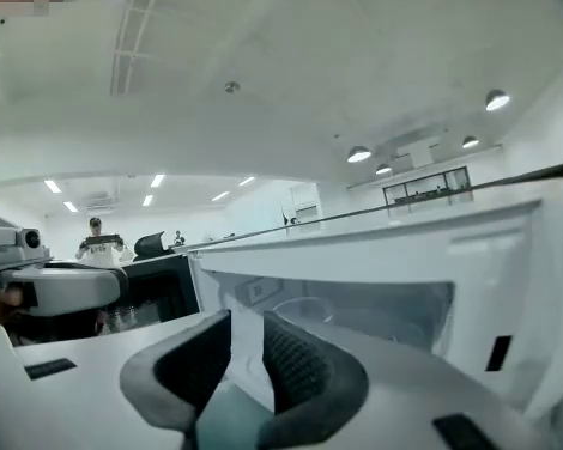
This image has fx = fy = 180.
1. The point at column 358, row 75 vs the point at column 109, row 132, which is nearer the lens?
The point at column 109, row 132.
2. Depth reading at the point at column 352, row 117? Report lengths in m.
4.04 meters.
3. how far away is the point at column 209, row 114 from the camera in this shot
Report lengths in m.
2.58 meters.
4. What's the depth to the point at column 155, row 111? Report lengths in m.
1.96 meters.
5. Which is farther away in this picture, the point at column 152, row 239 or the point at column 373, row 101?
The point at column 373, row 101.
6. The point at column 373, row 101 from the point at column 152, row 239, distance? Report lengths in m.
4.87 meters.
